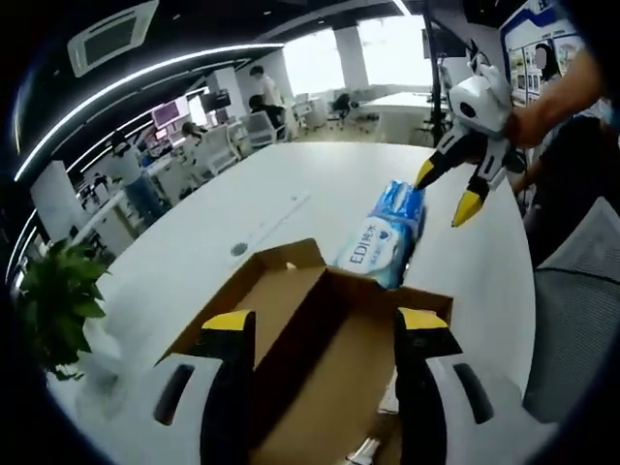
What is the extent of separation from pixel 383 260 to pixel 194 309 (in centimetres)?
35.5

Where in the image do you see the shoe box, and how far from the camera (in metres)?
[320,358], 0.228 metres

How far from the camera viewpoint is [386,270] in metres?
0.254

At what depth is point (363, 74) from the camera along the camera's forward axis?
3791 millimetres

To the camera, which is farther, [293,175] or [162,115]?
[162,115]

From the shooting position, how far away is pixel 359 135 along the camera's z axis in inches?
136.69

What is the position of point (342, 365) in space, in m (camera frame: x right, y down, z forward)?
(0.030, 0.177, 0.215)

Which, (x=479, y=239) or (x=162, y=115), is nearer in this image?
(x=479, y=239)

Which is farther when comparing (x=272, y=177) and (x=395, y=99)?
(x=395, y=99)

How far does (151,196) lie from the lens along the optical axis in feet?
6.343

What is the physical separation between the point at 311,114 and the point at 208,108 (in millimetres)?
2321

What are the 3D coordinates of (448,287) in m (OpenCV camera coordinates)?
(0.202, 0.097, 0.266)

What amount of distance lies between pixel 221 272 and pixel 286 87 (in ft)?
19.300

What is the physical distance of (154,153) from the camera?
370.4cm

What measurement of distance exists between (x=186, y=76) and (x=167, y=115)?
3176mm

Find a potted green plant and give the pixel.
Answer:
(53, 305)

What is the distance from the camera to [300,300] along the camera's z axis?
0.700 ft

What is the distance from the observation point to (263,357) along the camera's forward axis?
0.542 feet

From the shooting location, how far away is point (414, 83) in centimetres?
340.7
